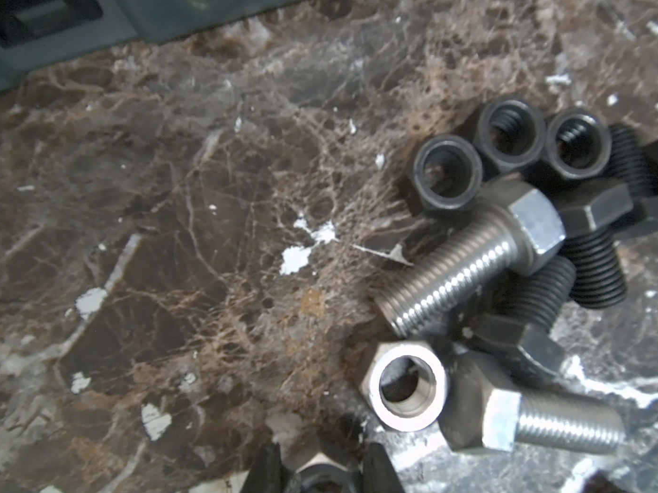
More than 1 cm wide: is that true of the large silver hex nut seen at (404, 376)? Return a boolean.
true

